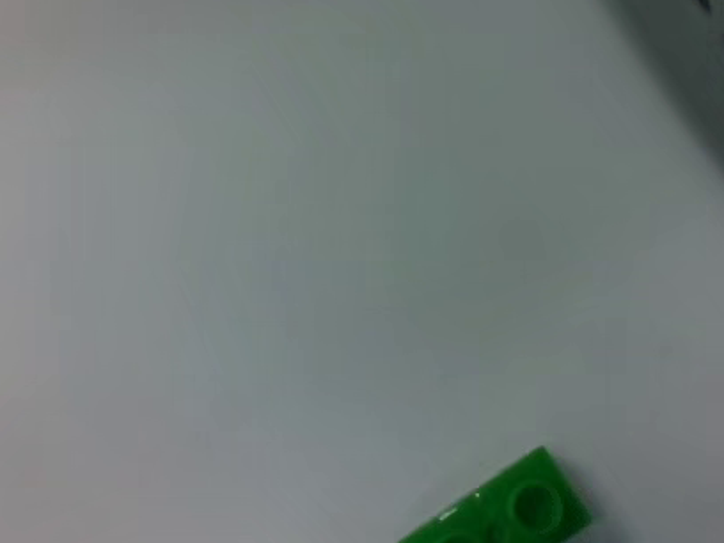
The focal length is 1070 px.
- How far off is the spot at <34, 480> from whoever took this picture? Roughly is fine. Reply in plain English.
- The depth of the spot at <34, 480> is 0.20 metres.
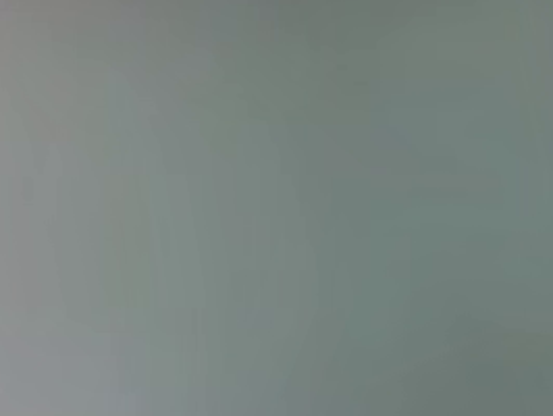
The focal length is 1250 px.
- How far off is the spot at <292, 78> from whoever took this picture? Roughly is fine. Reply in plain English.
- The depth of the spot at <292, 78> is 0.22 metres.
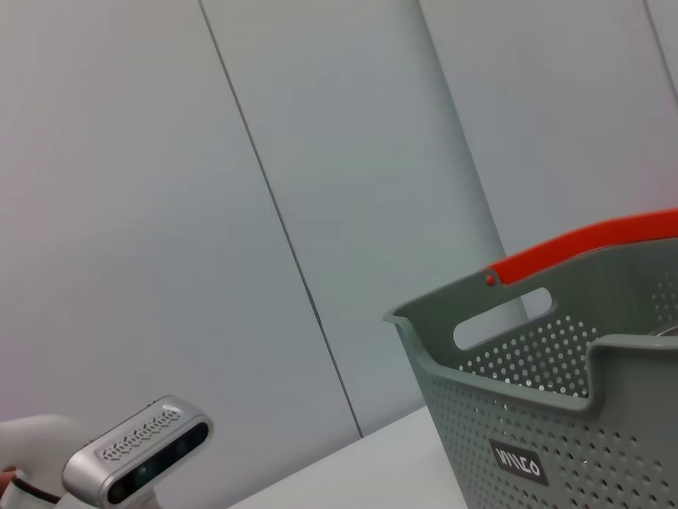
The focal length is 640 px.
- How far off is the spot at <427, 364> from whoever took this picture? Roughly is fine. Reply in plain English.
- The depth of the spot at <427, 364> is 0.48 metres.
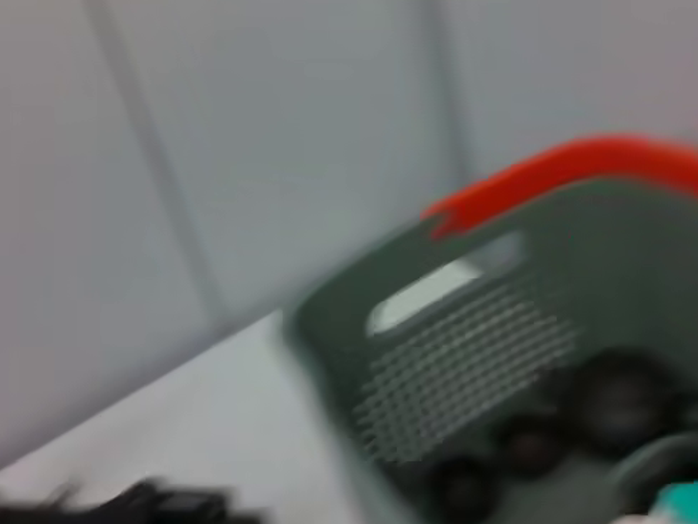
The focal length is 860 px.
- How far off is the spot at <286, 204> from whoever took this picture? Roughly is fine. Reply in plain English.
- The depth of the spot at <286, 204> is 0.82 metres.
